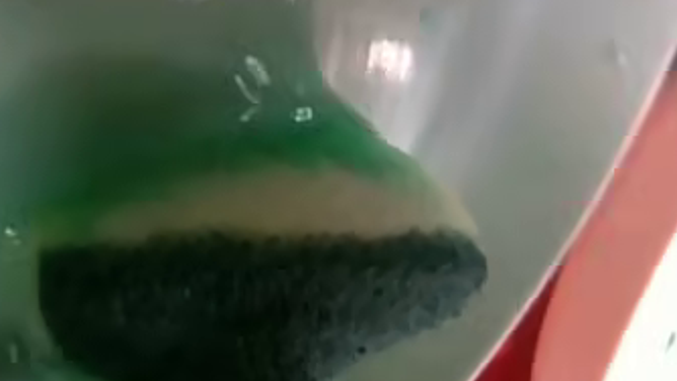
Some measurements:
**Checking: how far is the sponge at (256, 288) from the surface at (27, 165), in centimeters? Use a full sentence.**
The actual distance between the sponge at (256, 288) and the surface at (27, 165) is close to 3 centimetres.

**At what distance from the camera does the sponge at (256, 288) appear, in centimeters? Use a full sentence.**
As far as I can tell, the sponge at (256, 288) is 8 centimetres from the camera.

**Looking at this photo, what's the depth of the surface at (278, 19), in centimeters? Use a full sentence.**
The range from the camera to the surface at (278, 19) is 7 centimetres.

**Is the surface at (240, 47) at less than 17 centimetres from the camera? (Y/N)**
Y

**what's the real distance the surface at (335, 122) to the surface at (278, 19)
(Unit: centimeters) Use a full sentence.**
The straight-line distance between the surface at (335, 122) and the surface at (278, 19) is 2 centimetres.

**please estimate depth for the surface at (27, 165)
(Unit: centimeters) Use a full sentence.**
In camera coordinates, the surface at (27, 165) has a depth of 6 centimetres.

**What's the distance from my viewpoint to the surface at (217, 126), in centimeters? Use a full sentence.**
In camera coordinates, the surface at (217, 126) has a depth of 7 centimetres.

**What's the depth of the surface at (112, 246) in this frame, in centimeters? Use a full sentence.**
From the lens, the surface at (112, 246) is about 7 centimetres away.

